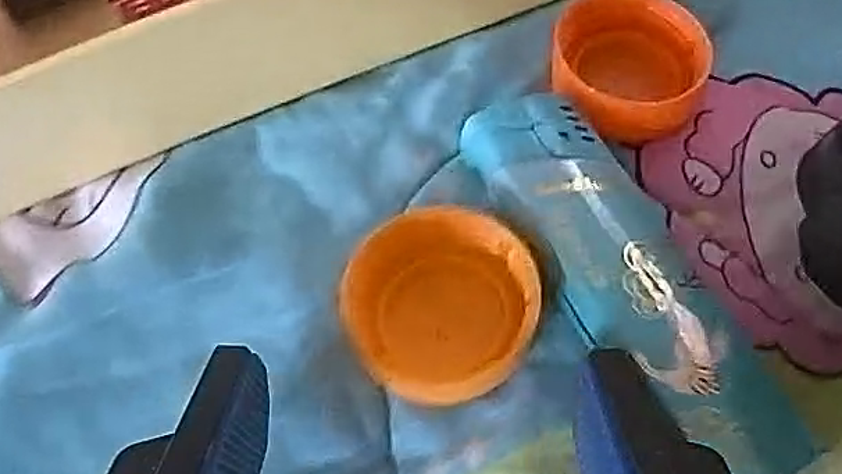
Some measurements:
Give me the width of the orange cap at (438, 295), please. Measure in cm. Answer: approx. 3.1 centimeters
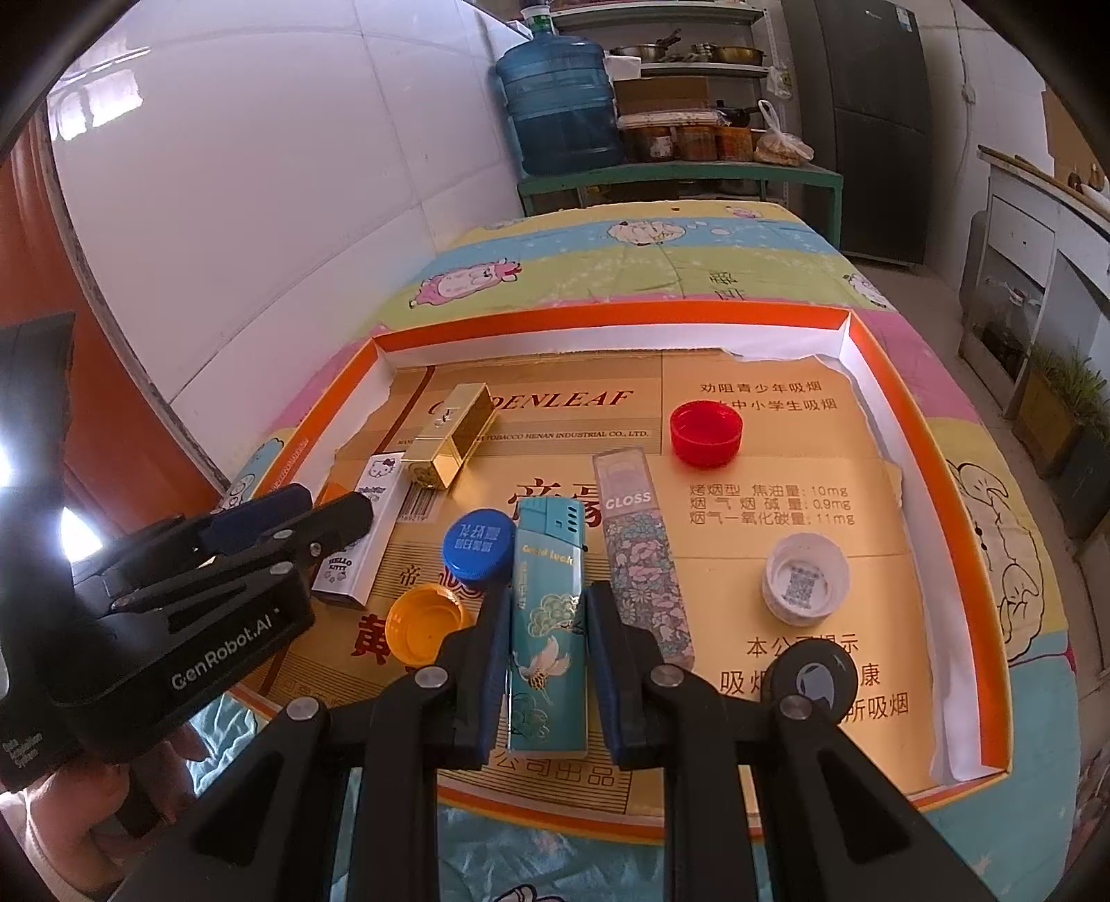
Give me the width of the gold block at (441, 449), please. Measure in cm. Answer: approx. 2.4 centimeters
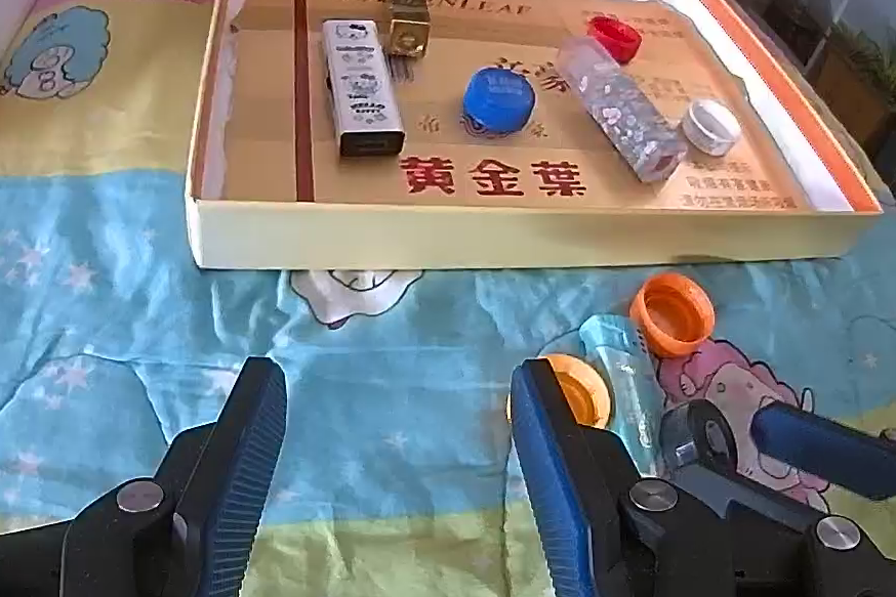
Give me the width of the blue cap at (496, 102), please. Measure in cm. Answer: approx. 3.0 centimeters
